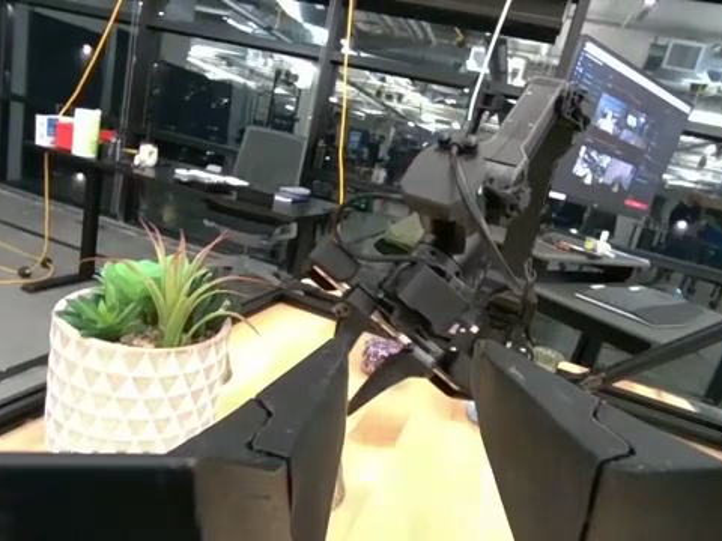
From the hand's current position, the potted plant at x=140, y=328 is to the left.
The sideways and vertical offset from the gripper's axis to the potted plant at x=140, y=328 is 0.179 m to the left and 0.106 m down.
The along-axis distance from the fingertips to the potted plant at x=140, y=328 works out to 0.233 m.
